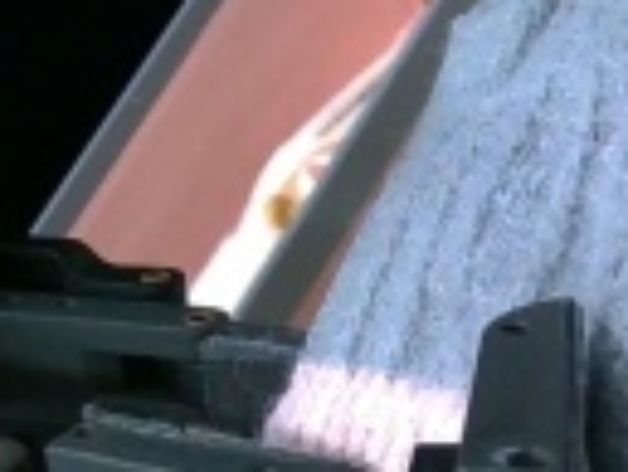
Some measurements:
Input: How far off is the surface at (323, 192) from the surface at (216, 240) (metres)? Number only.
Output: 0.197
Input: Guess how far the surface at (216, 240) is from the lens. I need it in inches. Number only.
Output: 19.4
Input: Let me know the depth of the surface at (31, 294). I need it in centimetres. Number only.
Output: 20.3
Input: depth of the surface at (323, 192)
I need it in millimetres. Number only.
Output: 302
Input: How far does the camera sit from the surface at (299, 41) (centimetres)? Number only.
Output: 49.4
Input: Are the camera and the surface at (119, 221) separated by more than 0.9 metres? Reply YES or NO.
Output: NO
